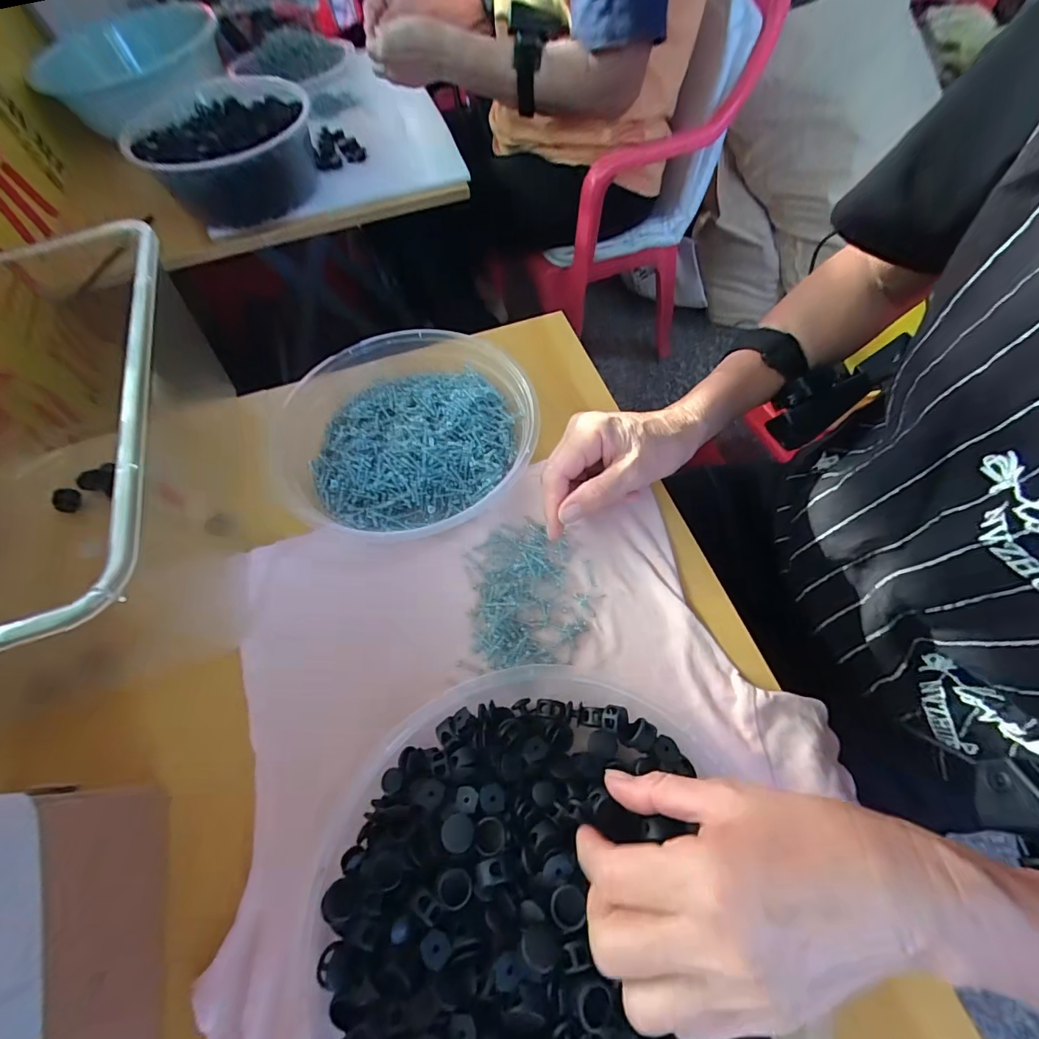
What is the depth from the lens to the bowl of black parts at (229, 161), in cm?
65.1
